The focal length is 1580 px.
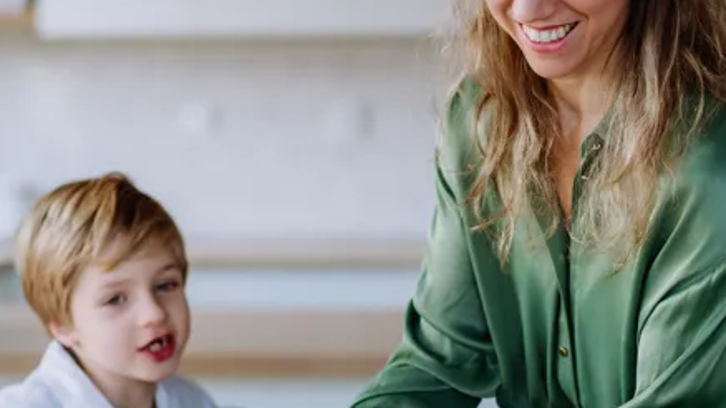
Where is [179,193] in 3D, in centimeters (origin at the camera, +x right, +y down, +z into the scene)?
(-60, -4, 518)

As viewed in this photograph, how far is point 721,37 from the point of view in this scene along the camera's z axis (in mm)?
1581

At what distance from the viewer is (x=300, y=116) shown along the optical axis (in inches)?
203

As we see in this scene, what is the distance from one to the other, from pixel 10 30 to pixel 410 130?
136cm

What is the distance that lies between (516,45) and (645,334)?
0.37 m

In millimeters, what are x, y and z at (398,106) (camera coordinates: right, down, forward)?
(115, -314, 5118)

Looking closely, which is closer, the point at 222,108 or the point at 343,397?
the point at 343,397

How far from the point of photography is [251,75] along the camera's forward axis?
5.15 meters

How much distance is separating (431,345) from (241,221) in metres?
3.43

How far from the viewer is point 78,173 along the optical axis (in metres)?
5.22

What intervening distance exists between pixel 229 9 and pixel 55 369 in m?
2.80

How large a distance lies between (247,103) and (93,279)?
3143mm

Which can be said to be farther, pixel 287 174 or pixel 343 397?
pixel 287 174

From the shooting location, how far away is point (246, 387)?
3.25 metres

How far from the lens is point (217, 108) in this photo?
5.16 meters

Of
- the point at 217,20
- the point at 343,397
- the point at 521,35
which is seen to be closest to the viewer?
the point at 521,35

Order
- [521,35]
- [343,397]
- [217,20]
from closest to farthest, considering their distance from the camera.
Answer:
[521,35], [343,397], [217,20]

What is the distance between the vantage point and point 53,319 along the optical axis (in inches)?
83.0

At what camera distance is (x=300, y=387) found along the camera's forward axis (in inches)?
128

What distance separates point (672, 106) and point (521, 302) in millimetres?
285

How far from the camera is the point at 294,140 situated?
16.9 ft

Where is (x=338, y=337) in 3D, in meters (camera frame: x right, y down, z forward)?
(-0.05, 0.27, 3.20)
